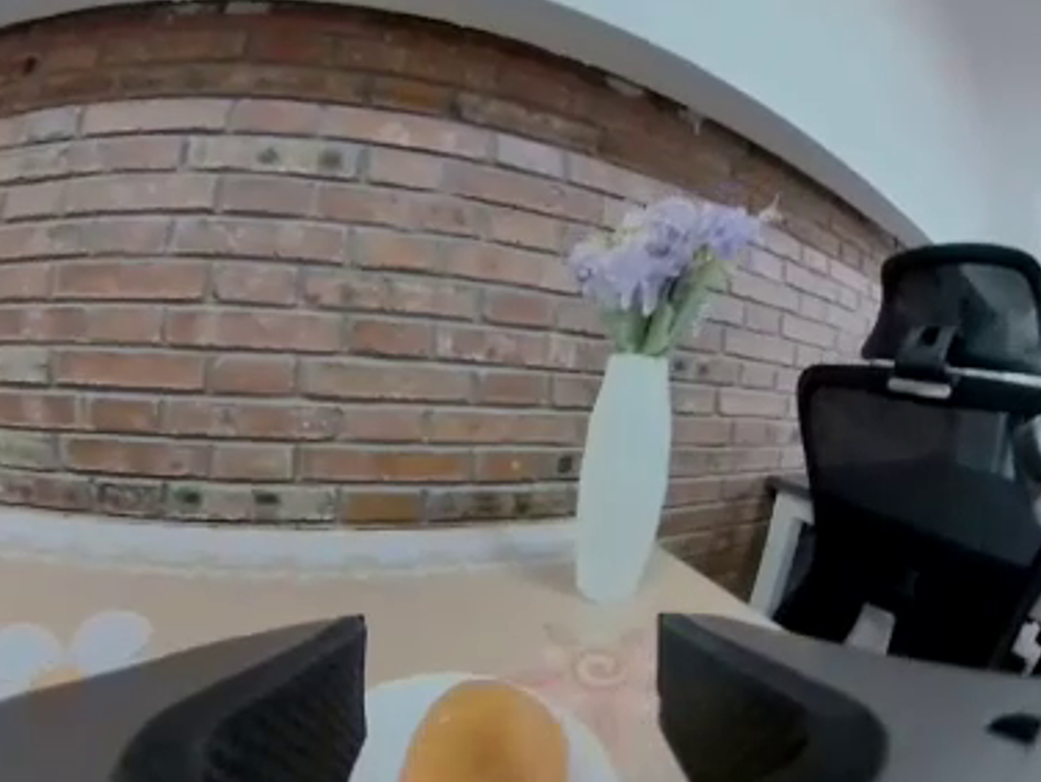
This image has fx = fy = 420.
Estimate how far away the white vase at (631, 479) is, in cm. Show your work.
Physical size ≈ 7.2 cm
Edges: (582, 474), (667, 483)
Size in pixels = √((667 - 582)² + (483 - 474)²) = 85 px
Depth = focal length × physical size / size in pixels = 420 × 7.2 / 85 = 35.6 cm
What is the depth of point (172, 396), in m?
0.463
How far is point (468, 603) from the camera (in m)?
0.328
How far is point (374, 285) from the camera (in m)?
0.535
